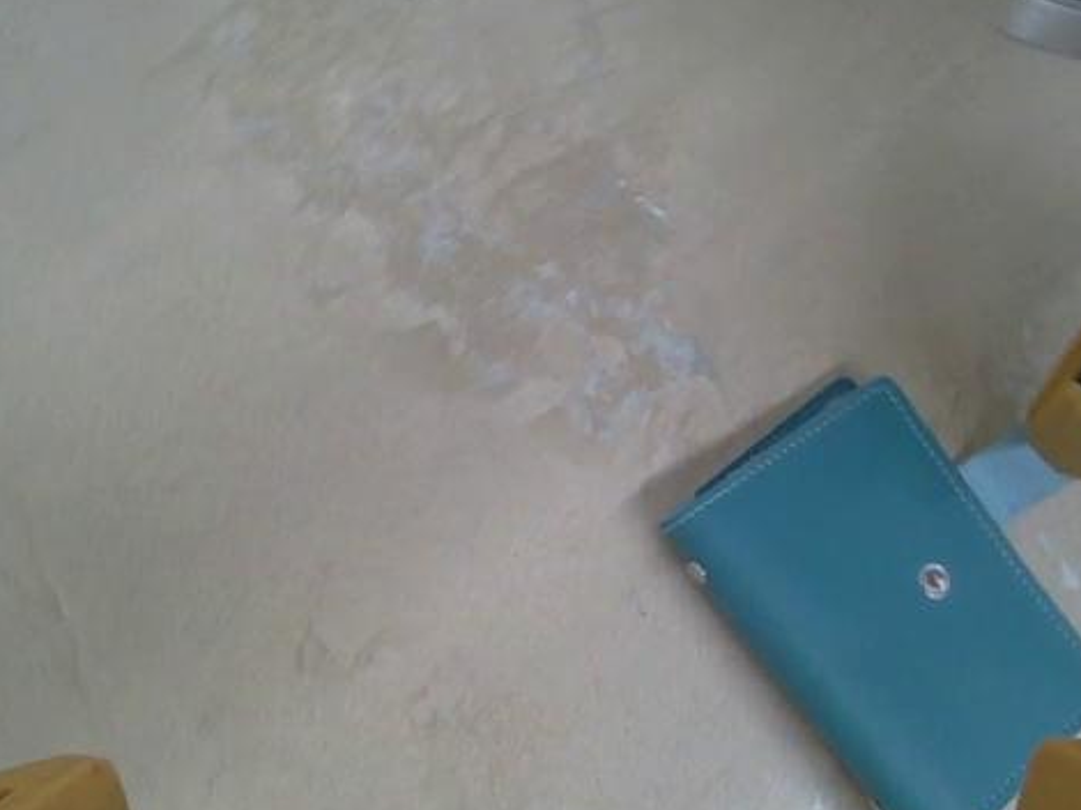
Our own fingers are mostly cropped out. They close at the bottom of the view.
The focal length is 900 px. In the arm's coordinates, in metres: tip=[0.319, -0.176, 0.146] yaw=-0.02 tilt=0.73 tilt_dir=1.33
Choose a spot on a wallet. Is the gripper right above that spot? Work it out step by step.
Wallet: at (845, 546)
Spot straight below the gripper: (461, 730)
Gap right in the image ≈ 0.095 m
Gap up in the image ≈ 0.046 m
Image right, in the arm's axes = (cos(yaw), sin(yaw)) = (cos(-0.02), sin(-0.02)) = (1.000, -0.020)
Image up, in the arm's axes = (-sin(yaw), cos(yaw)) = (0.020, 1.000)
Move = gap right × image right + gap up × image up = 0.095 × (1.000, -0.020) + 0.046 × (0.020, 1.000) = (0.096, 0.044) m
New position = tip + move = (0.319, -0.176) + (0.096, 0.044) = (0.415, -0.132) m
Distance to move = √(0.096² + 0.044²) = 0.106 m
Lined up (within 0.02 m)? 0.106 ≥ 0.02, so no
